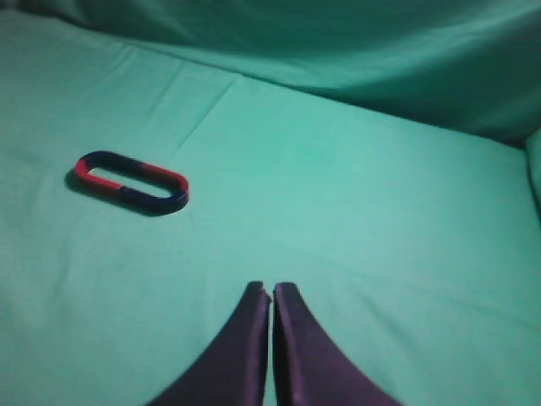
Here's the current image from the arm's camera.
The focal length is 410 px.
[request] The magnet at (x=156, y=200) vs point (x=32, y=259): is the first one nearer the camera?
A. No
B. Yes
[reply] A
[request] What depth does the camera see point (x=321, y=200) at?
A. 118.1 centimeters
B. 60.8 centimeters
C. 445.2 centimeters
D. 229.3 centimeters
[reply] B
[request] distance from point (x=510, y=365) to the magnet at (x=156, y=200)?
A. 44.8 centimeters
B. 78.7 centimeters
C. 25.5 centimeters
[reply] A
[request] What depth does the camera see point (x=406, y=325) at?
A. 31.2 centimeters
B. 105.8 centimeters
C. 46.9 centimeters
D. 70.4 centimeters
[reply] C
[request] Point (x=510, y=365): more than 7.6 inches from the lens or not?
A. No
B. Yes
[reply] B
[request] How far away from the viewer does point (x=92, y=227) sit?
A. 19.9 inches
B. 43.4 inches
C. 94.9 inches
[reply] A
